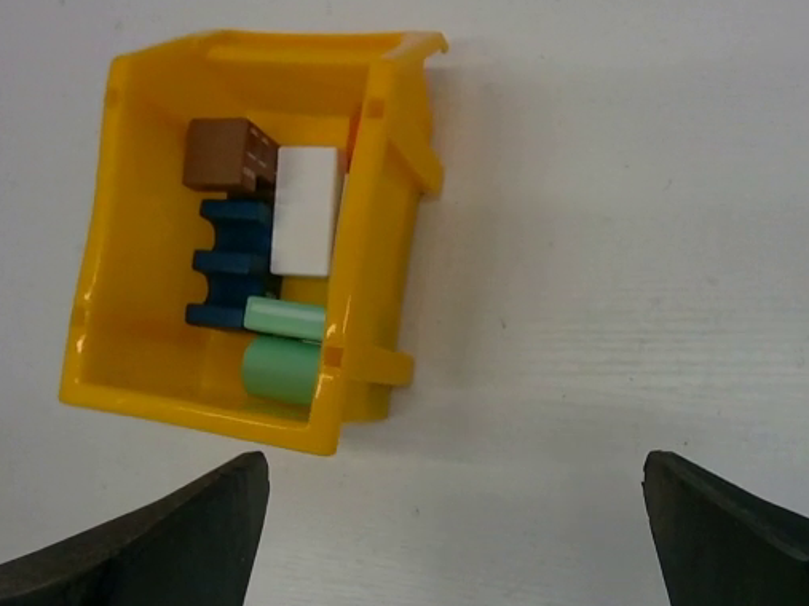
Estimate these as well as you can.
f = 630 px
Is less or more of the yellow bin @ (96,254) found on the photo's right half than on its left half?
less

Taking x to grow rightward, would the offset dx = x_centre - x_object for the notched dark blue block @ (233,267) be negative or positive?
positive

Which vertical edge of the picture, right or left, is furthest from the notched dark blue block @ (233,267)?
right

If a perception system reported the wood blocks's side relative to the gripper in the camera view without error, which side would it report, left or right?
left

